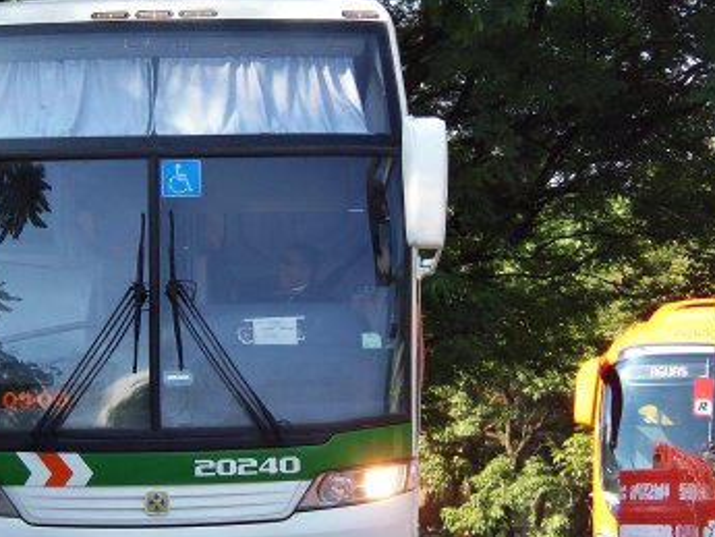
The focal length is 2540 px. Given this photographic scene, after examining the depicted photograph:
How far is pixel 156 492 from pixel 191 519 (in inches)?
8.4

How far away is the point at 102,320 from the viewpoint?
40.7 feet

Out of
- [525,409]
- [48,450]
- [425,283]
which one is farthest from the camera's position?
[525,409]

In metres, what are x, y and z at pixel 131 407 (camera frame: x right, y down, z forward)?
(-1.09, 0.67, 12.29)

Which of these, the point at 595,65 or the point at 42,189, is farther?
the point at 595,65

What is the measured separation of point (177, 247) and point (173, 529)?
1.41 m

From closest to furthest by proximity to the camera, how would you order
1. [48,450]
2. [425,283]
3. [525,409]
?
[48,450]
[425,283]
[525,409]

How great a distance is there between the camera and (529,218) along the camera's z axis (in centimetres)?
2854

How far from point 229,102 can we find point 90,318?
53.5 inches

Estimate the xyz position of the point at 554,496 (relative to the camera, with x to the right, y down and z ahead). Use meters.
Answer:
(3.53, 4.09, 45.87)

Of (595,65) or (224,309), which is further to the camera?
(595,65)

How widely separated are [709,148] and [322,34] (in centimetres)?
1617

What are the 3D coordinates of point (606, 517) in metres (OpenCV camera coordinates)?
(2.62, 2.62, 26.97)

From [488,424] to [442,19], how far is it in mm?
24328

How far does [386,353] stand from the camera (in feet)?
41.0

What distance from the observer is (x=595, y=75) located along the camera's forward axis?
26265 mm

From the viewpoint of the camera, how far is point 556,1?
81.4 ft

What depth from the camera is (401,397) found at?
41.0ft

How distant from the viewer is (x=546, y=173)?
2805 cm

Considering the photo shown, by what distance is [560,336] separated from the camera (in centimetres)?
3040

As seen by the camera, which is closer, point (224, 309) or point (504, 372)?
point (224, 309)

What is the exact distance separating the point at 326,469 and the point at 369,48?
2.25 m

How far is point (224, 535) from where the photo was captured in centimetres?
1211
